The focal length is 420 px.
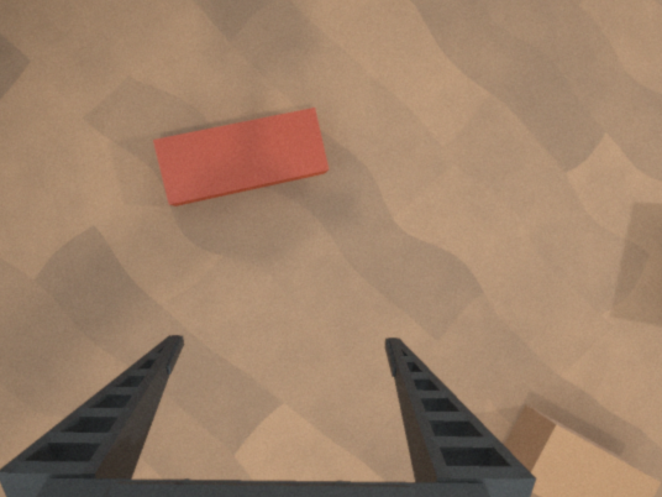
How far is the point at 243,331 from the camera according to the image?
311mm

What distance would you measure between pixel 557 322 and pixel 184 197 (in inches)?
12.21

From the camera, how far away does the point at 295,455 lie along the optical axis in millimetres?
322

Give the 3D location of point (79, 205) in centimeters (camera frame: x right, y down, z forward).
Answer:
(-17.9, -3.0, 28.8)

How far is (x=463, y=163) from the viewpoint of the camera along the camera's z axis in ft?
1.092

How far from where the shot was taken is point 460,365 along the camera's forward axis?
34.0 cm

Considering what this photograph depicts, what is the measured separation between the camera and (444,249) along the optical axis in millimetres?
334

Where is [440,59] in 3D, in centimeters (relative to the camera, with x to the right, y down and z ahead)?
(8.5, -14.7, 32.6)

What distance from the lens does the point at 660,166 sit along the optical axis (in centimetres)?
36.1

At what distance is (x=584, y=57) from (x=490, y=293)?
0.678 feet

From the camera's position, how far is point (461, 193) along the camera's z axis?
33.4cm

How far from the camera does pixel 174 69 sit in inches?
11.57

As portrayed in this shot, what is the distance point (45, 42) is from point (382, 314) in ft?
1.027

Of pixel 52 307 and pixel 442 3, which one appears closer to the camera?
pixel 52 307

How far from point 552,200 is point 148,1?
345 millimetres

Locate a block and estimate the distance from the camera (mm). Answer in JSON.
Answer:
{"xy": [241, 156], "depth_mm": 283}
